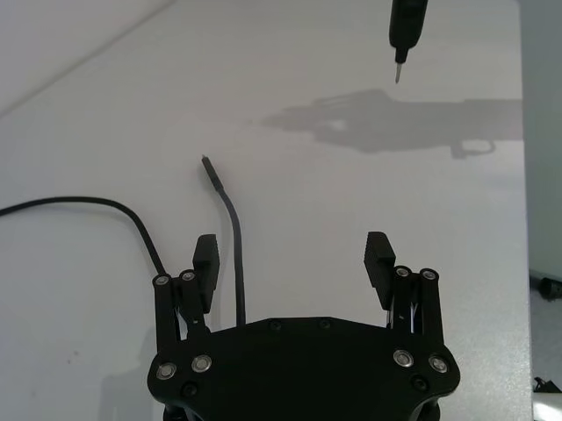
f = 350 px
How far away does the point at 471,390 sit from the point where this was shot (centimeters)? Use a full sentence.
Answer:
The distance between the lens and the point at 471,390 is 17.9 centimeters.
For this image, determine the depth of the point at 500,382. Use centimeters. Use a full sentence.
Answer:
The point at 500,382 is at a depth of 18.1 centimeters.
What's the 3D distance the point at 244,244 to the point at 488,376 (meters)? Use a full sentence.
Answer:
A straight line from the point at 244,244 to the point at 488,376 would be 0.164 meters long.
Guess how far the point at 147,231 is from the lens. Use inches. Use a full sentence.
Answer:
From where the picture was taken, the point at 147,231 is about 10.1 inches away.
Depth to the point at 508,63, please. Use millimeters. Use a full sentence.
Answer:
Looking through the camera, the point at 508,63 is about 368 millimeters away.
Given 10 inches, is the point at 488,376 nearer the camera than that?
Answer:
Yes
